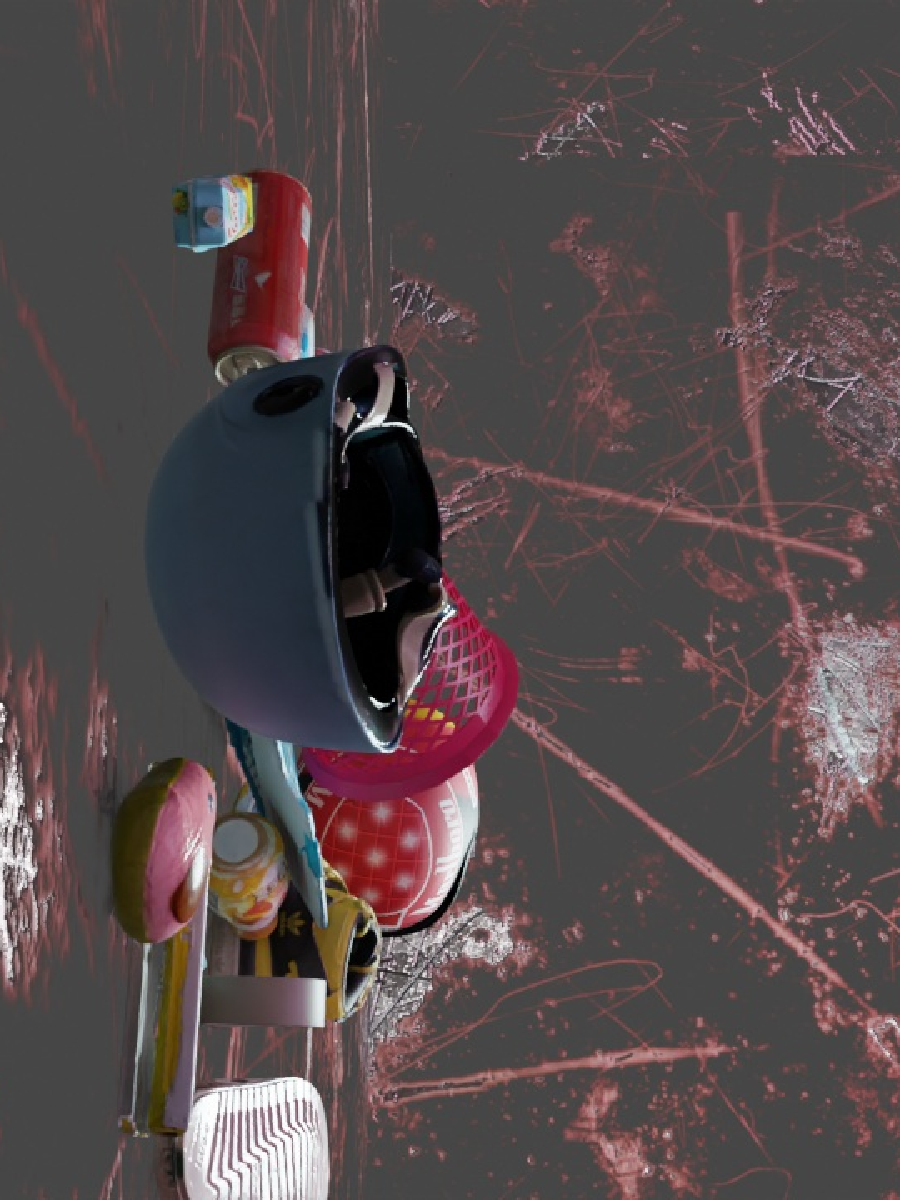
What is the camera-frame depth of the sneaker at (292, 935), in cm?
117.9
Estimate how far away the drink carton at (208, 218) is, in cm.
99.5
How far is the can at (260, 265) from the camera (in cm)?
111.4
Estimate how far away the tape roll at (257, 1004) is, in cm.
100.4
